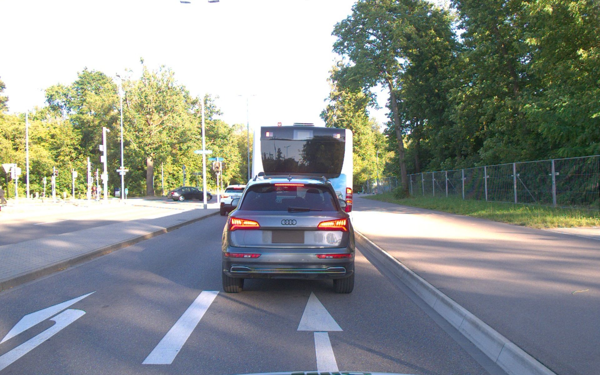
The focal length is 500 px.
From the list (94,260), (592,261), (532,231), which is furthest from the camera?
(532,231)

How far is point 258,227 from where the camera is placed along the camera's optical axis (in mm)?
6603

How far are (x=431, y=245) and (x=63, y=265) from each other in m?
7.47

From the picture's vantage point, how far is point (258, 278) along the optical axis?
6.84 meters

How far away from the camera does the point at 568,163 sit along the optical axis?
2137cm

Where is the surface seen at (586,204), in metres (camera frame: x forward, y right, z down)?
(19.92, 11.12, 0.77)

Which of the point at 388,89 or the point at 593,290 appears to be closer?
the point at 593,290

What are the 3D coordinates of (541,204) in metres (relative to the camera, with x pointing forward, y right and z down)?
(20.83, 9.78, 0.77)

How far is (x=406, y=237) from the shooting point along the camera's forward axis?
41.9 ft

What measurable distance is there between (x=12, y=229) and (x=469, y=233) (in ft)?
50.7

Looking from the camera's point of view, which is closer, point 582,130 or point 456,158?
point 582,130

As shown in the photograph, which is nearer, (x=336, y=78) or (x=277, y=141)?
(x=277, y=141)

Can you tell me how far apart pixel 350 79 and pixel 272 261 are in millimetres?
33353

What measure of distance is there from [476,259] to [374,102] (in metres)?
36.1

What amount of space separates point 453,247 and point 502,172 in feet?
60.9

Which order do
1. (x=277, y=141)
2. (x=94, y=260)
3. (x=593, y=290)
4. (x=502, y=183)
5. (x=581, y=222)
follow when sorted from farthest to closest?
(x=502, y=183)
(x=581, y=222)
(x=277, y=141)
(x=94, y=260)
(x=593, y=290)

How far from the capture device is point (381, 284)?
311 inches

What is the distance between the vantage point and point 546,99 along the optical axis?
2088 cm

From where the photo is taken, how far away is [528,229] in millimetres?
13770

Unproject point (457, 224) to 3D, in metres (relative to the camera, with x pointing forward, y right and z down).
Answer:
(16.08, 4.88, 1.21)

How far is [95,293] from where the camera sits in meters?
7.15

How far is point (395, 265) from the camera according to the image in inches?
363

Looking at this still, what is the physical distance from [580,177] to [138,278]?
65.9ft
